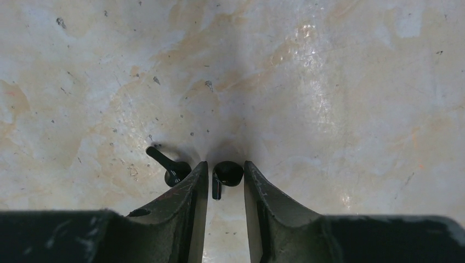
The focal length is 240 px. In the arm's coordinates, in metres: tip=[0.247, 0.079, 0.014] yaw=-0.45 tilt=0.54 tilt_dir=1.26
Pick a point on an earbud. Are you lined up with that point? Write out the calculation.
Earbud: pixel (178, 168)
Where the gripper would land: (226, 165)
Error right in the image ≈ -0.027 m
Error up in the image ≈ 0.003 m
Image right, in the arm's axes = (cos(yaw), sin(yaw)) = (cos(-0.45), sin(-0.45)) = (0.900, -0.435)
Image up, in the arm's axes = (-sin(yaw), cos(yaw)) = (0.435, 0.900)
Move = error right × image right + error up × image up = -0.027 × (0.900, -0.435) + 0.003 × (0.435, 0.900) = (-0.023, 0.014) m
New position = tip + move = (0.247, 0.079) + (-0.023, 0.014) = (0.224, 0.093) m
Length of the move = √((-0.023)² + 0.014²) = 0.027 m
Lined up (within 0.02 m)? 0.027 ≥ 0.02, so no
